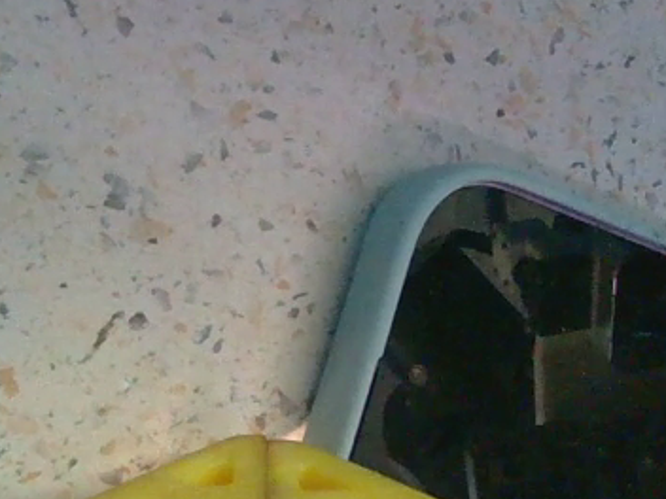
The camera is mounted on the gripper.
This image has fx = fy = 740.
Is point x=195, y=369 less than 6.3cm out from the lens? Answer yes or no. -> No.
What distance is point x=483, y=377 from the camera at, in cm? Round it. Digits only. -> 11
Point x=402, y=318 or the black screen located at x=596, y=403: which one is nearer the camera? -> point x=402, y=318
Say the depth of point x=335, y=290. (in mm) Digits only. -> 105
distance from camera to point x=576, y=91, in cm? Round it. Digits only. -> 13
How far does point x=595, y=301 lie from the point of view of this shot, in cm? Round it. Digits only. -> 12
